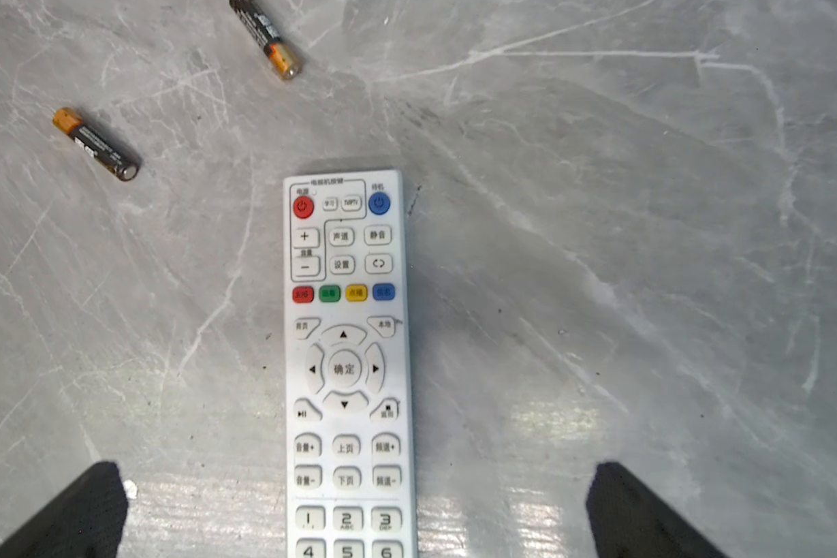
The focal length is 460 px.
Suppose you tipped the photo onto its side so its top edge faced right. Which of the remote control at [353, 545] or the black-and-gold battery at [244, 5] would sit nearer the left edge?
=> the remote control
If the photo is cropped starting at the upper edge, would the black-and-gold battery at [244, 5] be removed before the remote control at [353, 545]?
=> yes
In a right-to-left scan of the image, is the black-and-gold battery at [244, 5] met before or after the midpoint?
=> after
